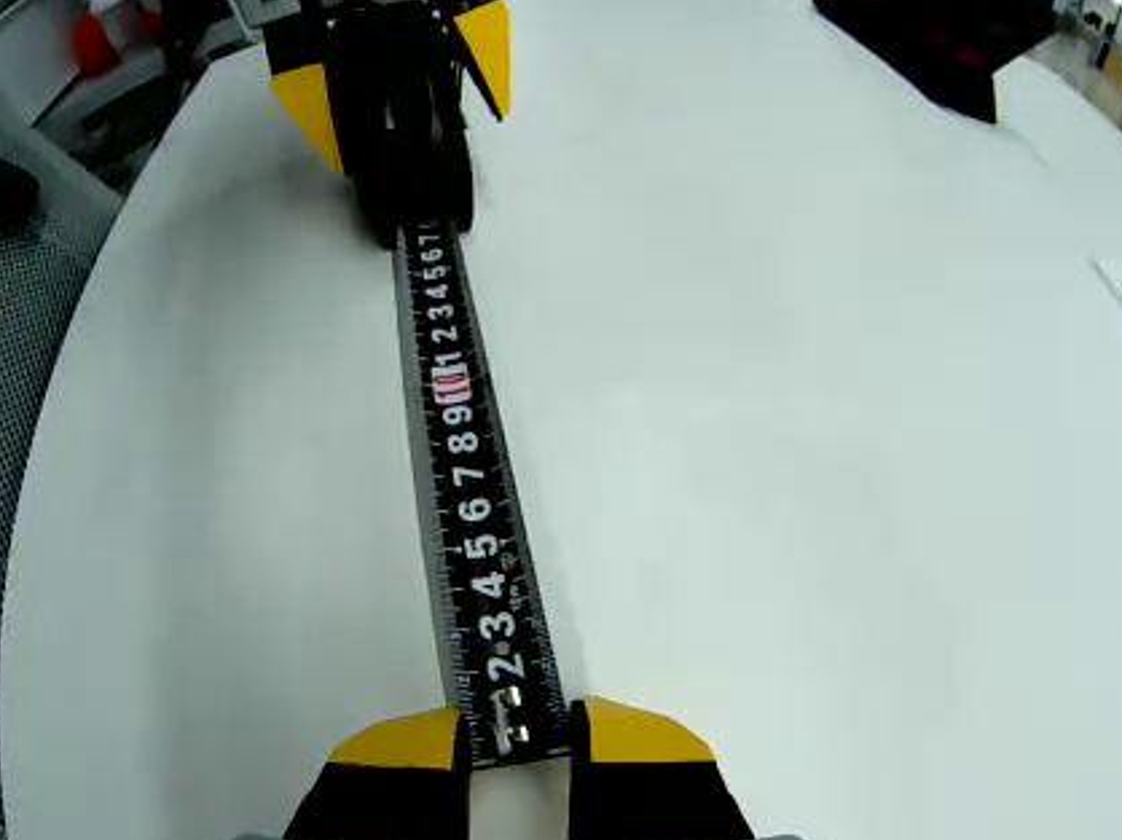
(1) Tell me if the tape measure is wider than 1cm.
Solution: Yes
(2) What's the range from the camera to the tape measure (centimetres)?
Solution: 11.9cm
